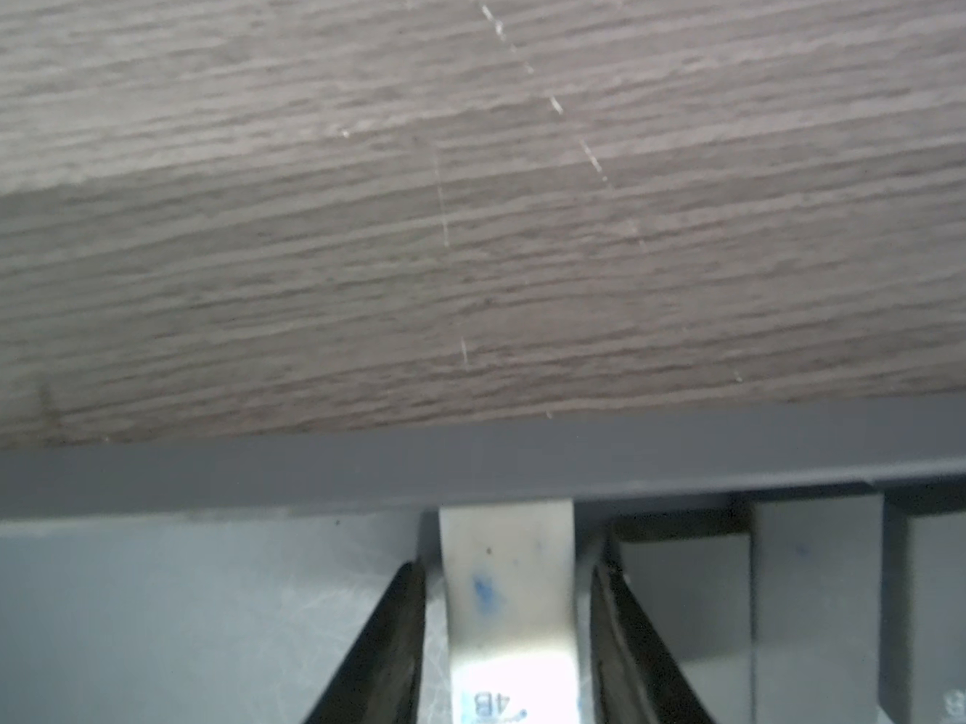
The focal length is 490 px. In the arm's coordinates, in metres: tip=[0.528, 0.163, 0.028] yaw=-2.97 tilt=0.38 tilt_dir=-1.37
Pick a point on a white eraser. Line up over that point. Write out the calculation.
White eraser: pixel (509, 592)
Spot straight below the gripper: (521, 585)
Error right in the image ≈ -0.003 m
Error up in the image ≈ 0.008 m
Image right, in the arm's axes = (cos(yaw), sin(yaw)) = (cos(-2.97), sin(-2.97)) = (-0.985, -0.171)
Image up, in the arm's axes = (-sin(yaw), cos(yaw)) = (0.171, -0.985)
Move = error right × image right + error up × image up = -0.003 × (-0.985, -0.171) + 0.008 × (0.171, -0.985) = (0.004, -0.007) m
Goal = tip + move = (0.528, 0.163) + (0.004, -0.007) = (0.532, 0.156) m
Length of the move = √(0.004² + (-0.007)²) = 0.008 m
Lined up before the move (within 0.02 m)? 0.008 < 0.02, so yes
